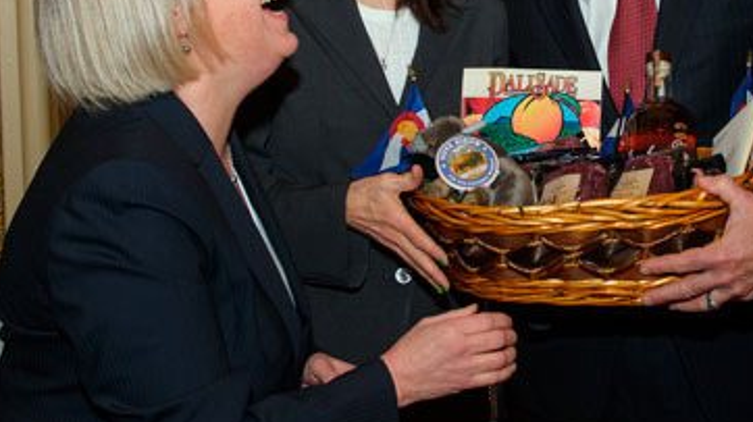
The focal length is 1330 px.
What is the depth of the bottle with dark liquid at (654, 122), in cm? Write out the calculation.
Endpoints: (657, 51), (640, 197)
Real size ≈ 23.7 cm
Size in pixels = √((657 - 640)² + (197 - 51)²) = 147 px
Depth = focal length · real size / size in pixels = 1330 · 23.7 / 147 = 214.4 cm
